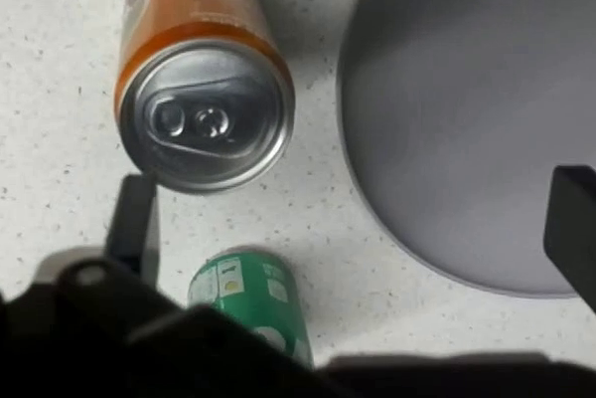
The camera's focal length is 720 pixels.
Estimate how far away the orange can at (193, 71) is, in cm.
21.6
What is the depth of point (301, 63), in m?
0.33
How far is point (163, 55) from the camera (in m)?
0.21
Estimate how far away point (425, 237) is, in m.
0.36
